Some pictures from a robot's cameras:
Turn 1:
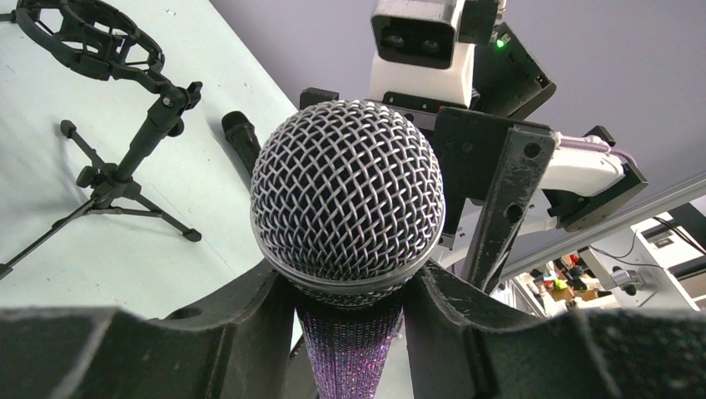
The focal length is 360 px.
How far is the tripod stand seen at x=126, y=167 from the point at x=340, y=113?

Roughly 33.2 cm

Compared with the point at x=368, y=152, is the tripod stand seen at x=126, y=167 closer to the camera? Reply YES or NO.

NO

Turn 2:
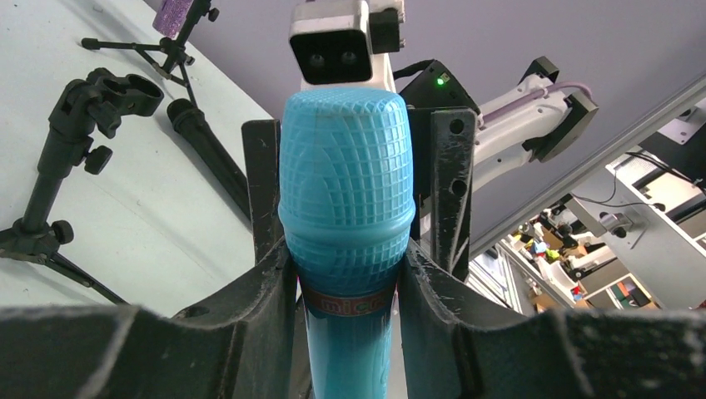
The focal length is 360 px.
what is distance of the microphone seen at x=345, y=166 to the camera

Roughly 9.5 cm

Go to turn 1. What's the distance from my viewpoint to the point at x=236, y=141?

Roughly 57.4 cm

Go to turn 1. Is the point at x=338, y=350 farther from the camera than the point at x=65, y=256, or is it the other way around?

The point at x=65, y=256

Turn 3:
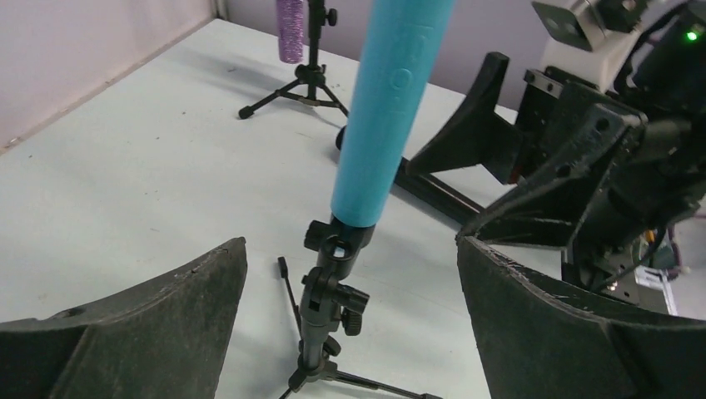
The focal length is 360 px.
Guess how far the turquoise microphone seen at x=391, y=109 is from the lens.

Roughly 16.4 cm

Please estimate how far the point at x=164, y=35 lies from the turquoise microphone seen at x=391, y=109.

Roughly 68.1 cm

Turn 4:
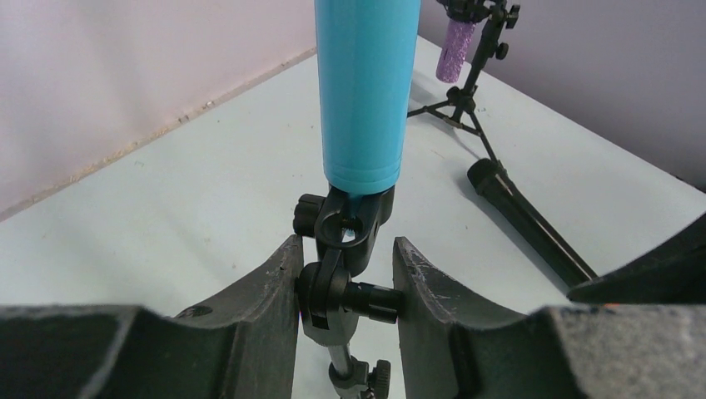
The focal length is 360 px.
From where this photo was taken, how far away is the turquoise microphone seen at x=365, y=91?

Roughly 11.1 cm

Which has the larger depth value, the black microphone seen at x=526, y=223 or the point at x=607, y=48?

The point at x=607, y=48

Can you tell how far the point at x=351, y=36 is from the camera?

Roughly 10.1 cm

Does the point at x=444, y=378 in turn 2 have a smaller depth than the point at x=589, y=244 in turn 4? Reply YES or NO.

YES

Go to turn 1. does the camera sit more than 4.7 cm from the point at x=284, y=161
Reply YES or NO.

YES

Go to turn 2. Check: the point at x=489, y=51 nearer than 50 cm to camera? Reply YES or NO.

NO

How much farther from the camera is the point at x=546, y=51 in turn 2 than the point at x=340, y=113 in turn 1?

60.8 cm

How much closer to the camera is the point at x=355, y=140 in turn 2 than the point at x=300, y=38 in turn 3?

44.8 cm

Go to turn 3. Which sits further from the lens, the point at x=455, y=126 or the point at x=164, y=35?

The point at x=164, y=35

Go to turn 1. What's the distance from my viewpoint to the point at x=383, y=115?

Roughly 8.2 cm

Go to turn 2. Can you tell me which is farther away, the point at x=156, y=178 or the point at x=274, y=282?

The point at x=156, y=178

